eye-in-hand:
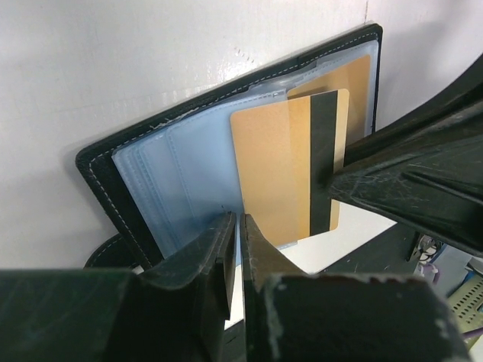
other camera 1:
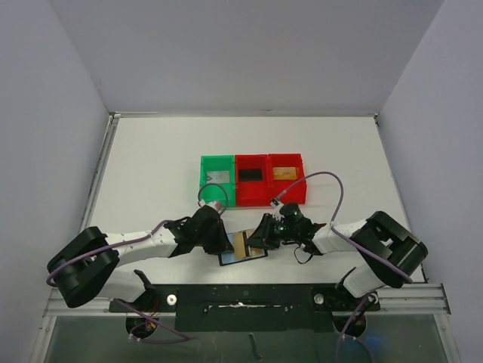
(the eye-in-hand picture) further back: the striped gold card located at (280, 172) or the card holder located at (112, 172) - the striped gold card
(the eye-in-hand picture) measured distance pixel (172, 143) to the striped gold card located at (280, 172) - 5.4 cm
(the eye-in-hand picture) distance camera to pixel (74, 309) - 3.2 cm
